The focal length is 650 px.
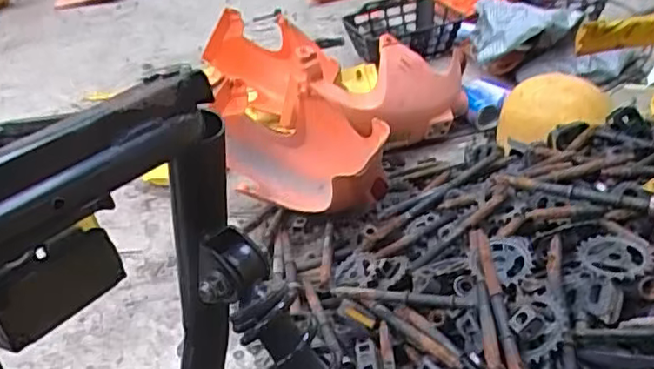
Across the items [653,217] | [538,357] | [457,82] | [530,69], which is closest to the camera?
[538,357]

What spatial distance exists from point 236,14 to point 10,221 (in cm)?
152.4

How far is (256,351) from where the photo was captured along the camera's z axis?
0.957m

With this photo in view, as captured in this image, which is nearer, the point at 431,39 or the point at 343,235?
the point at 343,235

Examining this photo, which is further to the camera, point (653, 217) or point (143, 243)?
point (143, 243)

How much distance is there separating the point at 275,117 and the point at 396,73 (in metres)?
0.328

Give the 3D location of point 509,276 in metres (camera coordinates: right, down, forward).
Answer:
(0.240, 0.121, 0.853)

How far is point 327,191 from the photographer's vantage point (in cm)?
128.6

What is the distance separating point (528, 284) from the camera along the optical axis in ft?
2.742

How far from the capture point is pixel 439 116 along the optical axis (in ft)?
4.705

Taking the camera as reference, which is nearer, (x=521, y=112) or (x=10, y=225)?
(x=10, y=225)

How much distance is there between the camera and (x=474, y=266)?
876 mm

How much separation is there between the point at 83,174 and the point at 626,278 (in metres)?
0.671

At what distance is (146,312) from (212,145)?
2.625 ft

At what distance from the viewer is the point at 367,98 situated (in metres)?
1.395

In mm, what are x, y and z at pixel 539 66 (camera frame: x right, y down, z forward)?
(561, -311, 1709)

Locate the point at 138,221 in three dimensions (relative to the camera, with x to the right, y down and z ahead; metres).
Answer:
(-0.384, 0.075, 1.319)

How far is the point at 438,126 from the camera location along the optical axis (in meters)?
1.449

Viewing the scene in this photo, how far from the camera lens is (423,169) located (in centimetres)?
128.6

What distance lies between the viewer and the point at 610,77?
1663mm

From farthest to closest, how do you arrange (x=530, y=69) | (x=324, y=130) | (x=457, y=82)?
(x=530, y=69), (x=457, y=82), (x=324, y=130)

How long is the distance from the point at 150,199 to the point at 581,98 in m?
0.922

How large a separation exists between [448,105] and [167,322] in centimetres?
78.6
